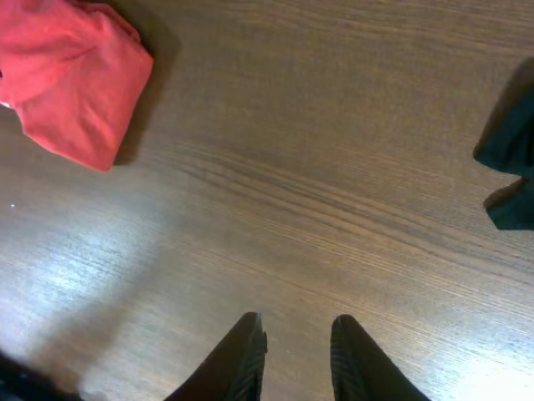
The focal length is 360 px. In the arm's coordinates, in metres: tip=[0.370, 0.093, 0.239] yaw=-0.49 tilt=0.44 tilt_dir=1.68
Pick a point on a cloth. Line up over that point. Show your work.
Cloth: at (50, 56)
Where the gripper would land: (367, 221)
Offset right in the picture ≈ -0.309 m
Offset up in the picture ≈ 0.158 m
Picture right, in the arm's axes = (cos(yaw), sin(yaw)) = (cos(-0.49), sin(-0.49)) = (0.882, -0.471)
Picture up, in the arm's axes = (-sin(yaw), cos(yaw)) = (0.471, 0.882)
Move = offset right × picture right + offset up × picture up = -0.309 × (0.882, -0.471) + 0.158 × (0.471, 0.882) = (-0.198, 0.285) m
Goal = tip + move = (0.370, 0.093) + (-0.198, 0.285) = (0.172, 0.378) m
Distance to move = √((-0.198)² + 0.285²) = 0.347 m
Lined up already (within 0.02 m)? 0.347 ≥ 0.02, so no
